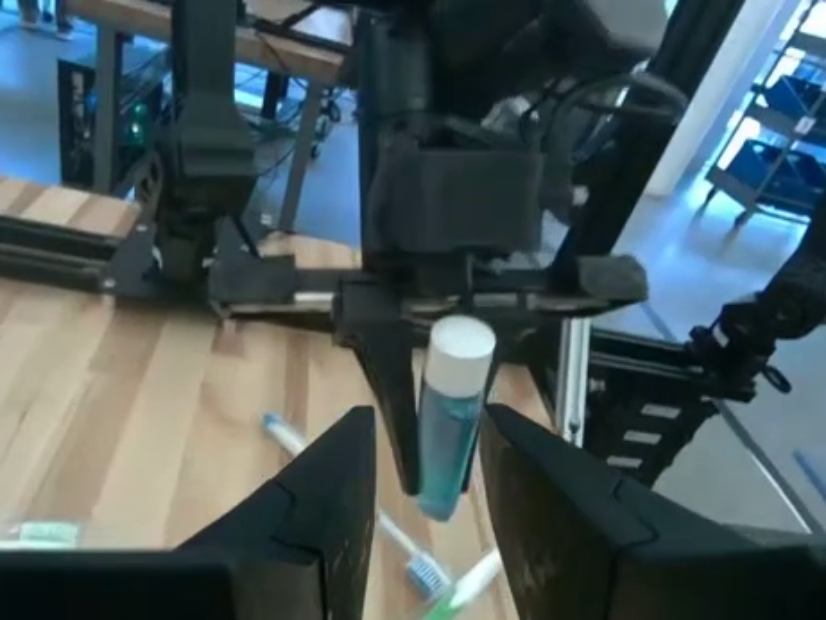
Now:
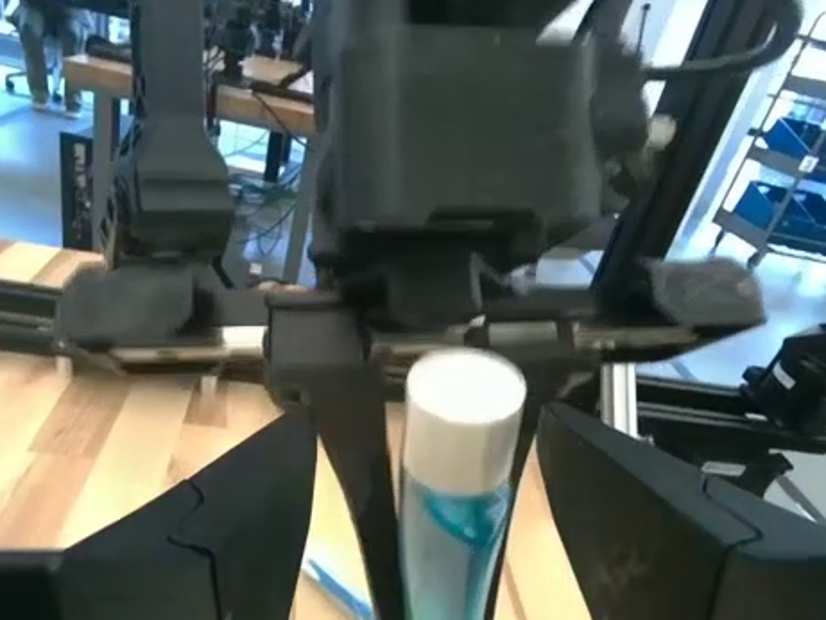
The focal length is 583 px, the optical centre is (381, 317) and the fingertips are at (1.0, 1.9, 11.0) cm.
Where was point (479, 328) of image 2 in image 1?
[467, 297]
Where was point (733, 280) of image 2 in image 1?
[630, 272]
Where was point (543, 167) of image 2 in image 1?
[511, 224]
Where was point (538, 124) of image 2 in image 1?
[509, 203]
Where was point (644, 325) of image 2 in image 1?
[576, 296]
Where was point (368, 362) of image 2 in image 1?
[401, 318]
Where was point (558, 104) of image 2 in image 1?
[521, 192]
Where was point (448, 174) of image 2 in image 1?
[459, 229]
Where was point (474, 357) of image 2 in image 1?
[468, 321]
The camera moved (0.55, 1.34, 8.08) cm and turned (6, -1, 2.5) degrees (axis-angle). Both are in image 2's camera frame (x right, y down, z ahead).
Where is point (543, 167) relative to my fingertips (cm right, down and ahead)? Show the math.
Match in image 1: (511, 224)
Lens distortion: small
Without the rotation = (511, 224) rotated by (-6, 1, -2.5) degrees = (517, 280)
Disparity in y = 280 - 167 = 113 px
Pixels from centre = 280 - 317 = -37 px
Depth = (focal length × move down - pixels from centre × move ahead) / disparity = (583 × 1.34 - (-37) × 8.08) / 113 = (781.22 - (-298.96)) / 113 = 1080.18 / 113 = 9.6 cm
Right of the camera = (x - centre x) × depth / focal length = (543 - 381) × 9.6 / 583 = 2.7 cm
Down from the camera = (y - centre y) × depth / focal length = (167 - 317) × 9.6 / 583 = -2.5 cm
Offset = (right, down, depth) - fingertips = (2.7, -2.5, 9.6) - (1.0, 1.9, 11.0) = (1.7, -4.4, -1.4) cm
Between the fingers? no
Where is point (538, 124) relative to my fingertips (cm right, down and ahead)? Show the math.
Match in image 1: (509, 203)
Lens distortion: small
Without the rotation = (509, 203) rotated by (-6, 1, -2.5) degrees = (514, 259)
Disparity in y = 259 - 124 = 135 px
Pixels from centre = 259 - 317 = -58 px
Depth = (focal length × move down - pixels from centre × move ahead) / disparity = (583 × 1.34 - (-58) × 8.08) / 135 = (781.22 - (-468.64)) / 135 = 1249.86 / 135 = 9.3 cm
Right of the camera = (x - centre x) × depth / focal length = (538 - 381) × 9.3 / 583 = 2.5 cm
Down from the camera = (y - centre y) × depth / focal length = (124 - 317) × 9.3 / 583 = -3.1 cm
Offset = (right, down, depth) - fingertips = (2.5, -3.1, 9.3) - (1.0, 1.9, 11.0) = (1.5, -5.0, -1.7) cm
Between the fingers? no
